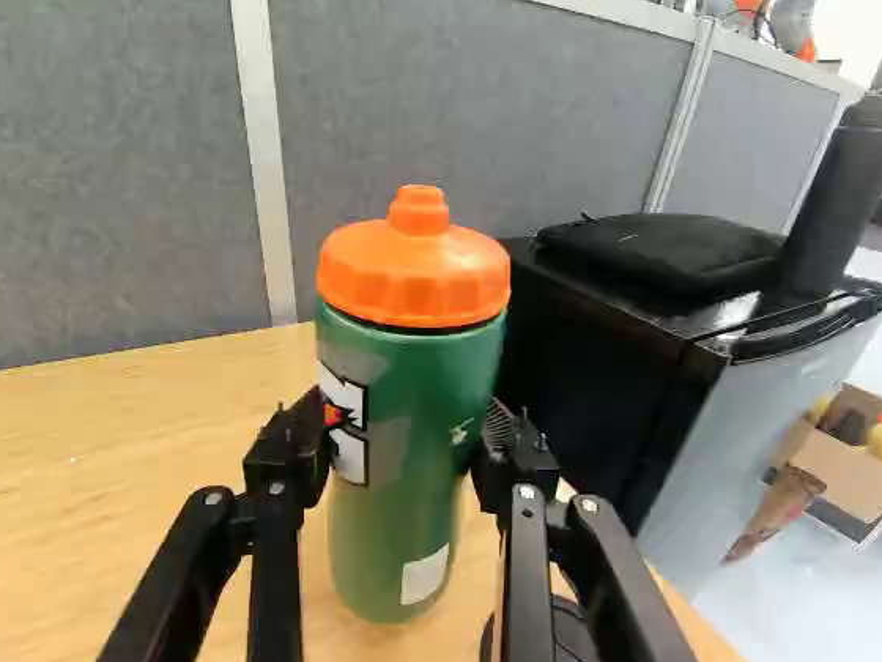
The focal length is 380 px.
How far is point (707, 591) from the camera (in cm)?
94.3
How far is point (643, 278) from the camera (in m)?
0.49
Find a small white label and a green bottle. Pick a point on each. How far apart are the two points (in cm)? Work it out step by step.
Small white label: at (427, 576), depth ≈ 17.9 cm
Green bottle: at (394, 528), depth ≈ 15.4 cm
Gap across the image ≈ 3.9 cm
Depth gap = 17.9 − 15.4 = 2.5 cm
Distance = √(gap across the image² + depth gap²) = √(3.9² + 2.5²) = 4.6 cm
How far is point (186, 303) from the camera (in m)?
0.53
